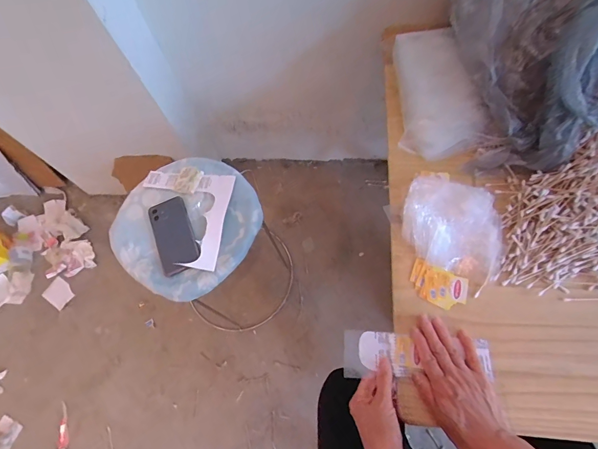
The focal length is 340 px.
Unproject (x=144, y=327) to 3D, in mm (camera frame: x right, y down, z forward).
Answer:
(-480, 320, 1050)

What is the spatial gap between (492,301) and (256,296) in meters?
0.71

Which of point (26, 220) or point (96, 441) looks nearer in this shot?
point (96, 441)

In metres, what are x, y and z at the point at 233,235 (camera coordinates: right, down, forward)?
(-0.132, 0.021, 0.677)

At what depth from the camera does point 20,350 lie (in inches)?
41.32

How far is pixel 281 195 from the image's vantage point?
119.9cm

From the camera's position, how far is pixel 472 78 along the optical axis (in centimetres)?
55.7

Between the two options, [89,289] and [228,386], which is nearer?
[228,386]

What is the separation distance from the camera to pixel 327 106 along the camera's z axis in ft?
3.45

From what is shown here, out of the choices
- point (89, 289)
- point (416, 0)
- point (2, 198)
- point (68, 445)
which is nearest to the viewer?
point (416, 0)

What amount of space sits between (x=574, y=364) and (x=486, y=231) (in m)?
0.20

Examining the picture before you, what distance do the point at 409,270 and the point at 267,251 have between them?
0.62 meters

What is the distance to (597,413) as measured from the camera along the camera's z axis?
1.397 ft

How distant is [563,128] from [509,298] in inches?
10.45

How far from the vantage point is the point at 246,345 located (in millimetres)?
1003

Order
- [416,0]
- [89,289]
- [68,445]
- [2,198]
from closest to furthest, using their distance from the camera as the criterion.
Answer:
[416,0], [68,445], [89,289], [2,198]

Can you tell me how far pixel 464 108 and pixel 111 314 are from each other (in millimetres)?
1120

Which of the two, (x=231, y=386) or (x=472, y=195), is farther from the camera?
(x=231, y=386)

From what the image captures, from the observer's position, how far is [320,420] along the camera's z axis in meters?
0.56

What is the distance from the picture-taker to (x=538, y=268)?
50.2 cm

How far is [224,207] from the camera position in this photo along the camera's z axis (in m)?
0.70

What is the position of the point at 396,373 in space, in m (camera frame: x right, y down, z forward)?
(0.134, 0.205, 0.467)

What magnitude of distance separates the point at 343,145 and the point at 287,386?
778 mm
